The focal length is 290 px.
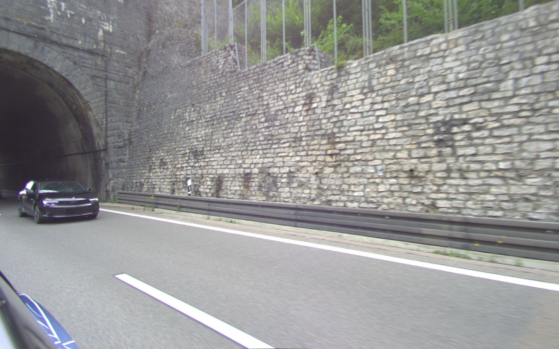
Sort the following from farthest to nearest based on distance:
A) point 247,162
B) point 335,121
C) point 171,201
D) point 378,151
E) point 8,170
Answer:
point 8,170, point 171,201, point 247,162, point 335,121, point 378,151

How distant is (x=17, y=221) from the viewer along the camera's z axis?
10.4 meters

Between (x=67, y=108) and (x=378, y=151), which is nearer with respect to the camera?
(x=378, y=151)

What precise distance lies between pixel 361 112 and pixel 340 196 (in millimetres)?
2316

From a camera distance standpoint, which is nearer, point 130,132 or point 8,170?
point 130,132

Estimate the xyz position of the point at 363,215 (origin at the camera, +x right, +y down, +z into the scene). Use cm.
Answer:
(208, 96, 685)

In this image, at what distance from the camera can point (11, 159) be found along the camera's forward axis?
3200 centimetres

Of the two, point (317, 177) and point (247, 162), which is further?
point (247, 162)

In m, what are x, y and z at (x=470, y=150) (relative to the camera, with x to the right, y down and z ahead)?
(4.04, -0.46, 6.00)

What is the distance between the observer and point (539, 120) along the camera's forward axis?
211 inches

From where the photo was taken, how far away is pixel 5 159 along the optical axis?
110 feet

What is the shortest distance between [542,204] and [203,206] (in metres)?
9.34

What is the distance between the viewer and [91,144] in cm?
1771

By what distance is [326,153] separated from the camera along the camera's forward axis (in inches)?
329

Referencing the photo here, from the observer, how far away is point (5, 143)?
31.0 m

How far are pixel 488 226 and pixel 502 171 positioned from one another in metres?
1.14

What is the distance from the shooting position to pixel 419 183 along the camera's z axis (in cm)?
656

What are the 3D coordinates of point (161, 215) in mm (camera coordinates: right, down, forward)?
(-4598, 1653, 11718)

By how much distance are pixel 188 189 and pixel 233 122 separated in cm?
353

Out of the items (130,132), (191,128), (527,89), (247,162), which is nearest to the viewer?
(527,89)

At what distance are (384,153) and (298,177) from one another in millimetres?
2651

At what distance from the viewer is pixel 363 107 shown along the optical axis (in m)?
7.90

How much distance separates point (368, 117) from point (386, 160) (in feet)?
4.31
